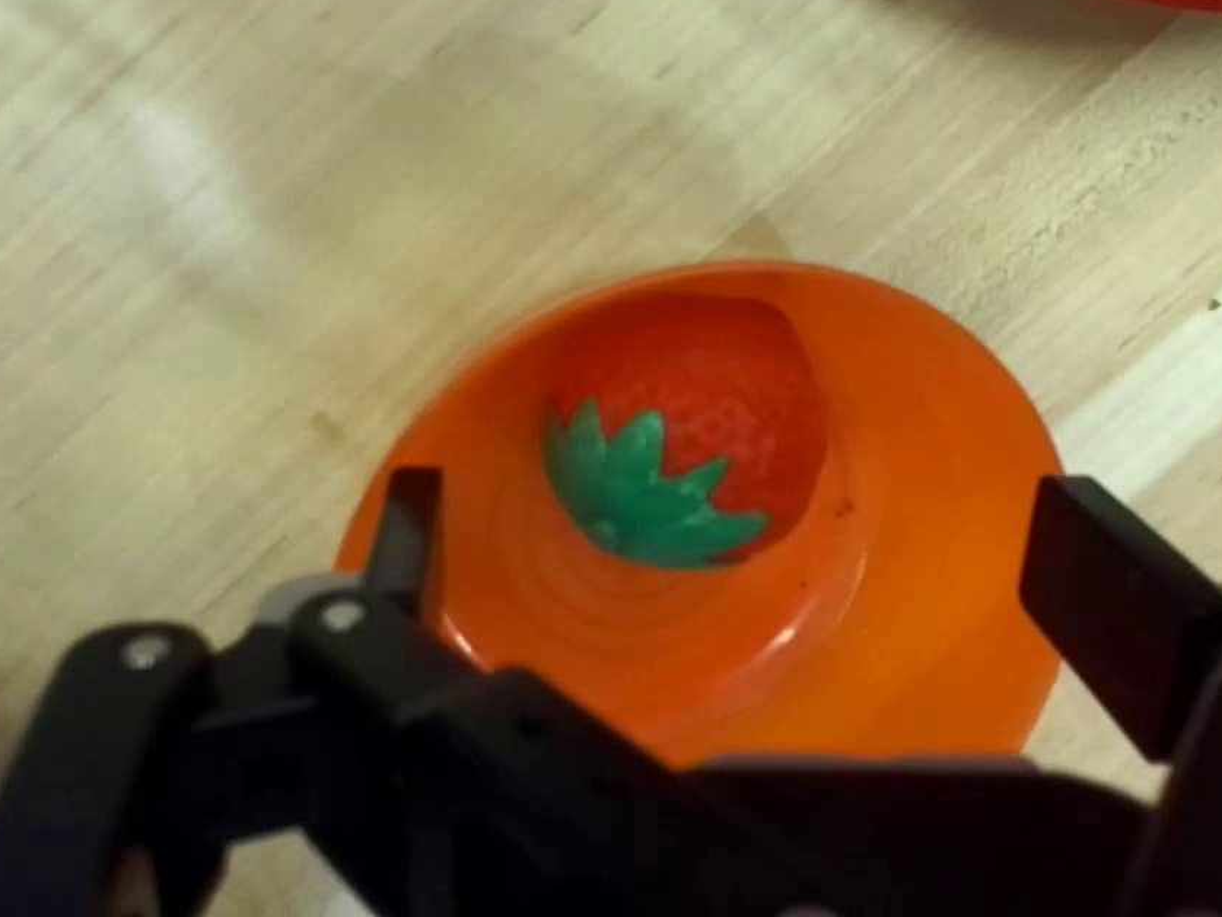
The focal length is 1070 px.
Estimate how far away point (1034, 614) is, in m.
0.157
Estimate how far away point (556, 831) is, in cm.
7.9
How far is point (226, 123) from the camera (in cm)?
17.4
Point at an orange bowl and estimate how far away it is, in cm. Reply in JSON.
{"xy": [950, 596], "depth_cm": 20.0}
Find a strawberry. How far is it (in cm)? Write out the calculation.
Pixel: (724, 398)
Edges: (543, 431), (826, 431)
Apparent span = 826 - 543 = 283 px
Real span ~ 4.9 cm
Distance = focal length * real span / apparent span = 1070 * 4.9 / 283 = 18.5 cm
